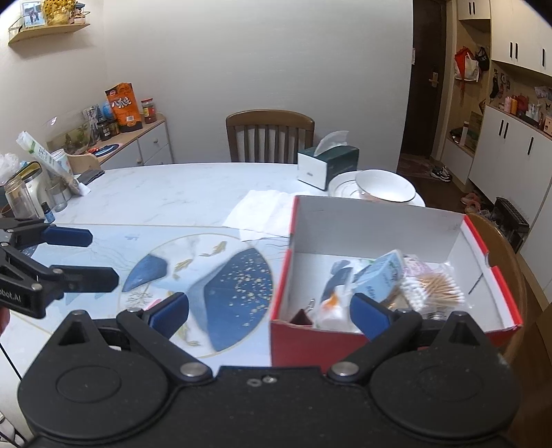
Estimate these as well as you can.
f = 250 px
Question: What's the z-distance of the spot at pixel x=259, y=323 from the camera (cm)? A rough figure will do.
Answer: 32 cm

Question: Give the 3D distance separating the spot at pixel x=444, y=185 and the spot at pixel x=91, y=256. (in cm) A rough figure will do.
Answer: 284 cm

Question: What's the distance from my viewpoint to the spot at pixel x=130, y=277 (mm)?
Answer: 384 mm

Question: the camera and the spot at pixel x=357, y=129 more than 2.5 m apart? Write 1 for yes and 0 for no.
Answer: 0

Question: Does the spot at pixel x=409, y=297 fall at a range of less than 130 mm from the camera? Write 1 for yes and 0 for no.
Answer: 0

